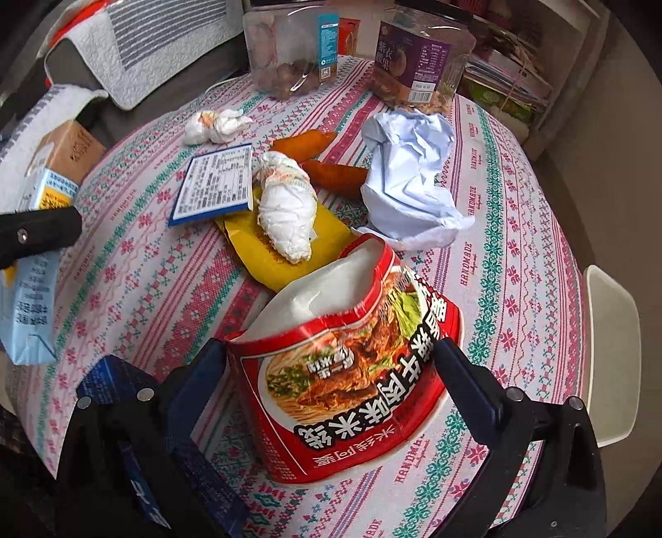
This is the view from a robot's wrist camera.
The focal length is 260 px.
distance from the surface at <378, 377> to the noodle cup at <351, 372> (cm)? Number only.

1.2

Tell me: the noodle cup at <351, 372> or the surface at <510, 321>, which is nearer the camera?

noodle cup at <351, 372>

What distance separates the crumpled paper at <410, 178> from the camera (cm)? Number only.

13.4

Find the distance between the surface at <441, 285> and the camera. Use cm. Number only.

17.0

